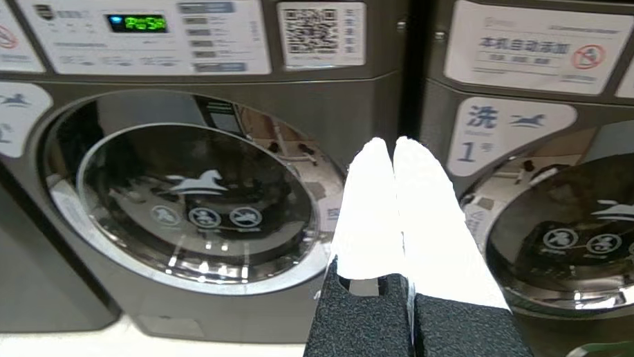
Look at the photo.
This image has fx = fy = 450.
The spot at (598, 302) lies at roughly 850 mm from the camera.
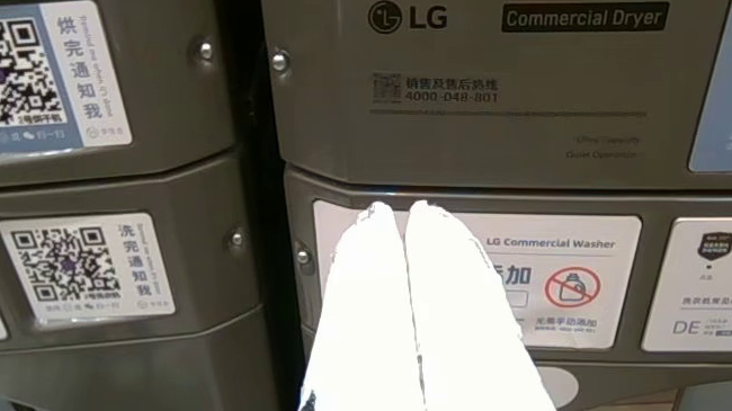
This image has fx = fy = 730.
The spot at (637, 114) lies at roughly 398 mm from the camera.
